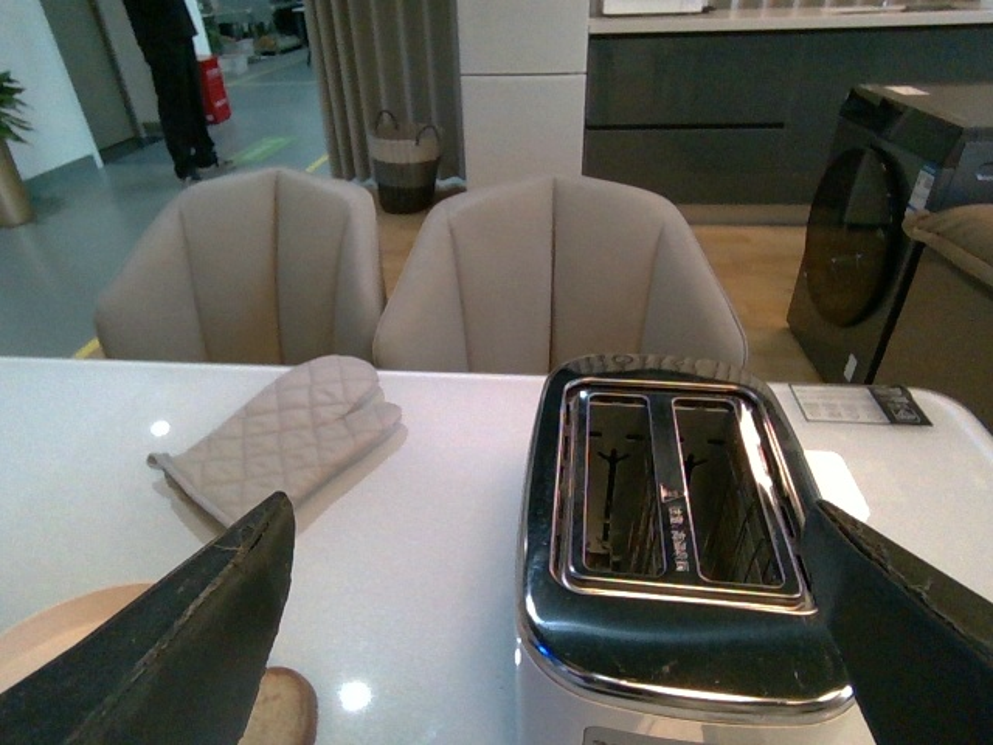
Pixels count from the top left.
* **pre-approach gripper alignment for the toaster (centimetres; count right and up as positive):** 6.4, -14.7
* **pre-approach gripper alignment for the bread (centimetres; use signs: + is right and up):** -13.6, -28.8
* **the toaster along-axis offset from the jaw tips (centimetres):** 9.5
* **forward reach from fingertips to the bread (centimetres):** 14.1
